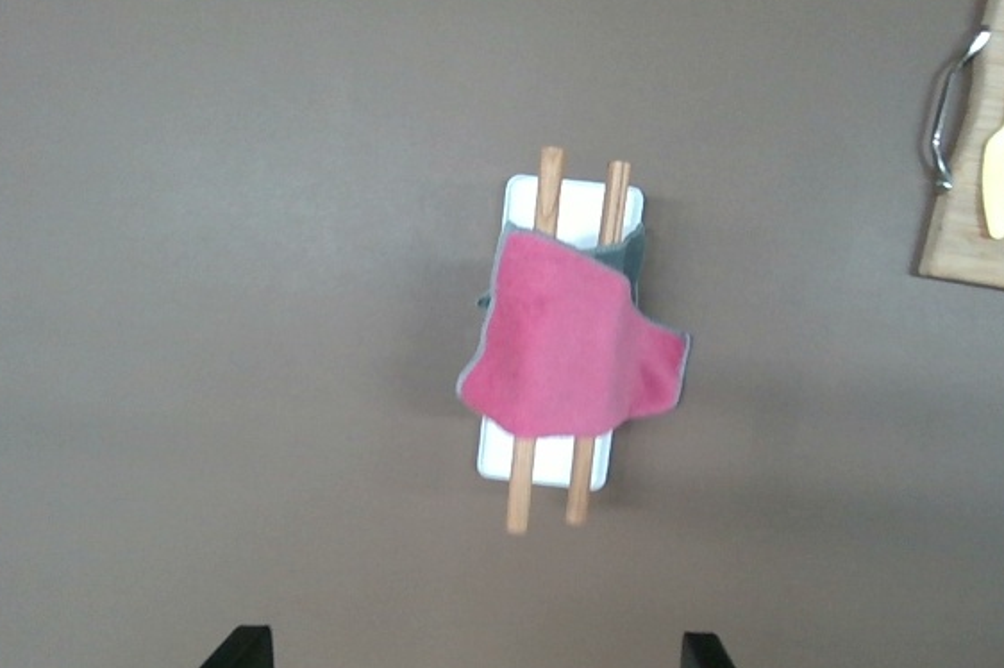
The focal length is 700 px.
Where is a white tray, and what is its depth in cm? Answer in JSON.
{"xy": [581, 197], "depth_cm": 53.4}
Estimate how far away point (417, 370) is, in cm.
56.8
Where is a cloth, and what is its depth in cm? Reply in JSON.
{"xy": [570, 361], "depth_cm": 44.6}
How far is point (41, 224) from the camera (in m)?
0.560
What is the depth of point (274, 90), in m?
0.536
